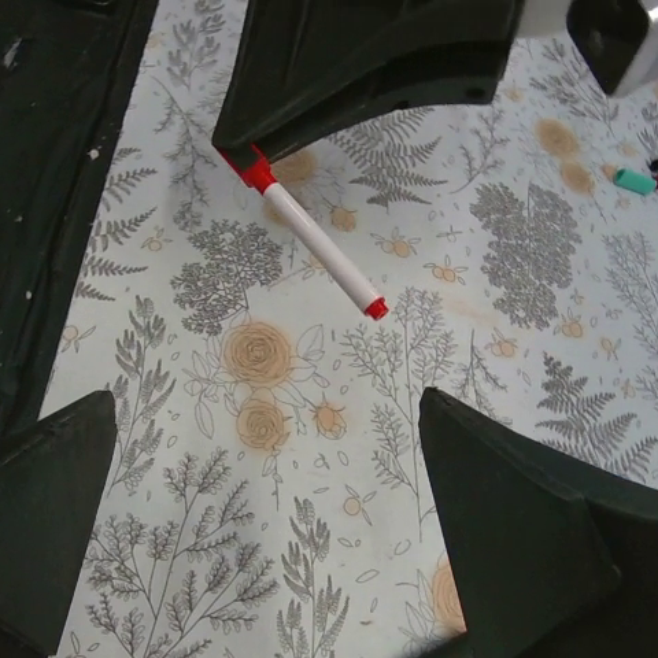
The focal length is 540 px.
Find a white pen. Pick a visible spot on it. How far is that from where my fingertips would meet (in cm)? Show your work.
Where the fingertips would meet: at (266, 404), depth ≈ 14.9 cm
White pen: at (258, 174), depth ≈ 22.7 cm
Ahead = object depth - fingertip depth = 22.7 - 14.9 = 7.8 cm
Right of the fingertips ≈ -0.4 cm
Down from the fingertips ≈ -8.7 cm
Straight-line distance = sqrt(ahead^2 + right^2 + down^2) = sqrt(7.8^2 + (-0.4)^2 + (-8.7)^2) = 11.7 cm
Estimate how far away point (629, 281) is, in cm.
39.4
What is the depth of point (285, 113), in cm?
21.9
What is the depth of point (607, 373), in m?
0.35
